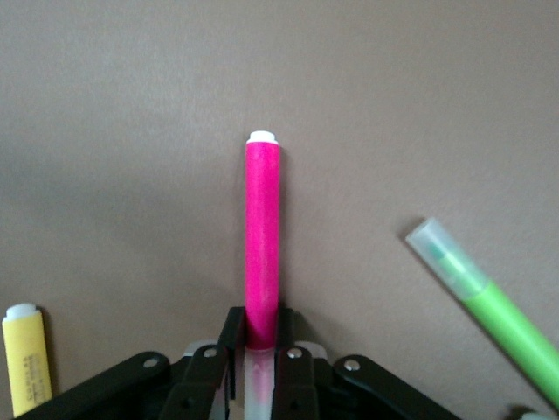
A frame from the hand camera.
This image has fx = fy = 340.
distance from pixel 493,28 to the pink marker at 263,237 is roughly 5.6 inches
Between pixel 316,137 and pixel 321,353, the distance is 3.9 inches.
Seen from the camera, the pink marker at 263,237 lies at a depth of 5.8 inches.
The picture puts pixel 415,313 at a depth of 5.9 inches.
